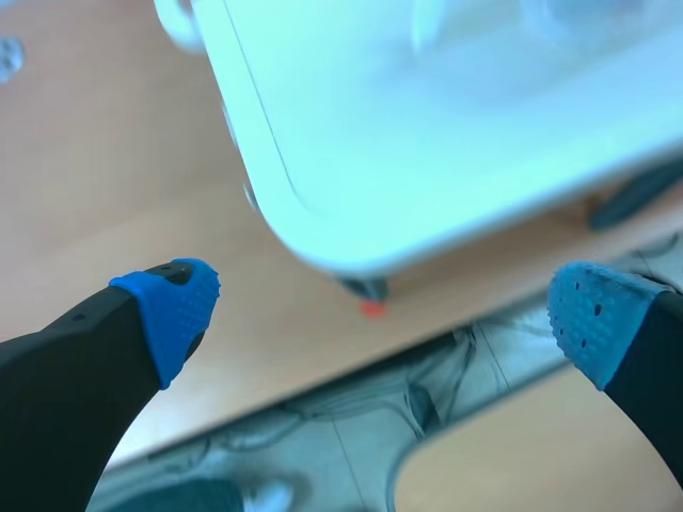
Input: Find the depth of the spot at pixel (93, 63).
Output: 585 mm.
Input: Find the depth of the spot at pixel (192, 366).
Output: 452 mm.
Input: Find the depth of the spot at pixel (287, 298).
Output: 453 mm.
Input: Find the depth of the spot at pixel (612, 261).
Output: 405 mm.
Input: Find the depth of the spot at pixel (107, 273).
Output: 496 mm.
